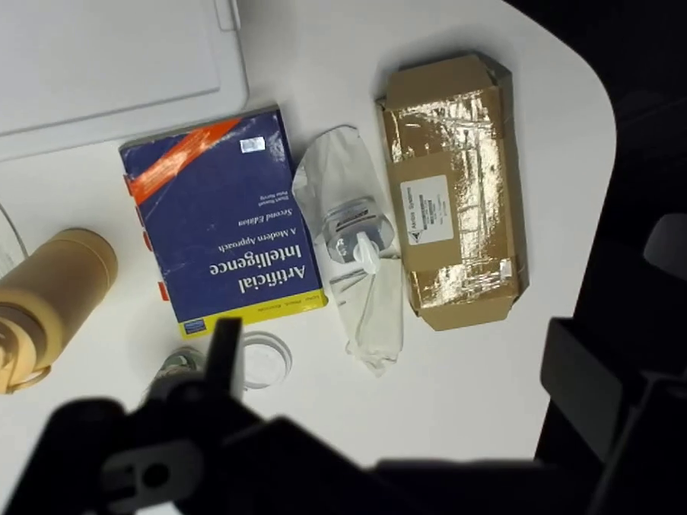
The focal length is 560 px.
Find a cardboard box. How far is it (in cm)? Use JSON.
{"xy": [446, 105], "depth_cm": 59.6}
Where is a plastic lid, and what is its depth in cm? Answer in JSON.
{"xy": [267, 351], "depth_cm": 73.8}
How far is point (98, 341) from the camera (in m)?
0.746
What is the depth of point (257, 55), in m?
0.627
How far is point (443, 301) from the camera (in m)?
0.681
